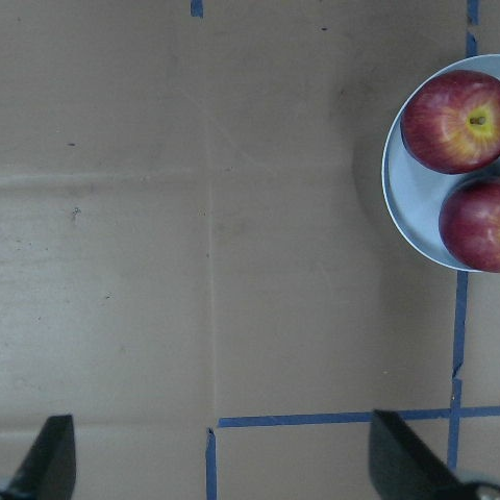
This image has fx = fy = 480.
<question>Is the apple located at (457, 120) to the left or right of the gripper in the image?
(A) right
(B) left</question>
<answer>A</answer>
<question>Are the fingers to the left of the plate located at (416, 190)?
(A) No
(B) Yes</question>
<answer>B</answer>
